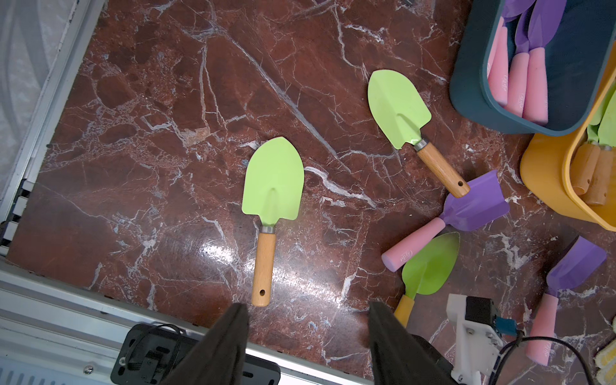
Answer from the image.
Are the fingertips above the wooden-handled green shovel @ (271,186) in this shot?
no

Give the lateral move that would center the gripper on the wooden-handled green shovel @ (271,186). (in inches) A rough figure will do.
2 in left

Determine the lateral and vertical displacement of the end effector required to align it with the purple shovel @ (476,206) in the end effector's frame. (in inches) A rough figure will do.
10 in right / 3 in down

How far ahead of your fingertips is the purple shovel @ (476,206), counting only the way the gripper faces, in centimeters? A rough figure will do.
21 cm

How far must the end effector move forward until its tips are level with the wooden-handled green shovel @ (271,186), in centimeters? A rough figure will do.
19 cm

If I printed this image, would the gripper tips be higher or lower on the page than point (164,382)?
higher

